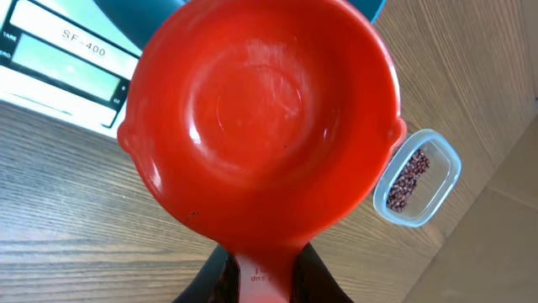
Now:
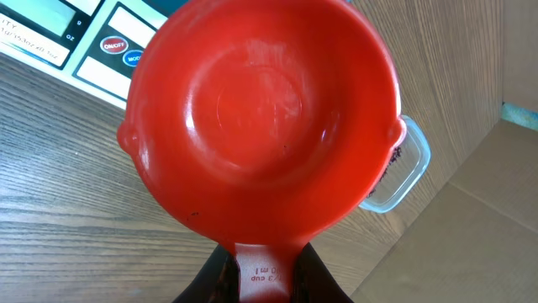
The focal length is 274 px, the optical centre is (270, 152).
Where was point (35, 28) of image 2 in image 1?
[88, 96]
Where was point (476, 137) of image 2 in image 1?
[511, 137]
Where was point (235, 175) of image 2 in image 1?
moved
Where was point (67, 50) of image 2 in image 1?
[115, 112]
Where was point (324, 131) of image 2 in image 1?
moved
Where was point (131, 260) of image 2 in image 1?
[175, 290]
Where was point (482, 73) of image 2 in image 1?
[507, 72]
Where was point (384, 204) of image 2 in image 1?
[419, 217]
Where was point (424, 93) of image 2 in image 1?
[446, 101]
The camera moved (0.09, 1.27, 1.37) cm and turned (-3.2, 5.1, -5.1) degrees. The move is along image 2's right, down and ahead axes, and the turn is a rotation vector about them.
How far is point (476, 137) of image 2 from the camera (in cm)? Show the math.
Match in image 1: (511, 137)
Lens distortion: small
Without the rotation = (511, 137) rotated by (3.2, -5.1, 5.1) degrees = (472, 142)
Parallax in y = 142 − 137 = 5 px, too small to triangulate
Depth ≈ 68.1 cm
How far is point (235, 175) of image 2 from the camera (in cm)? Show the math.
Match in image 1: it moved, so can't triangulate
Depth ≈ 9.4 cm
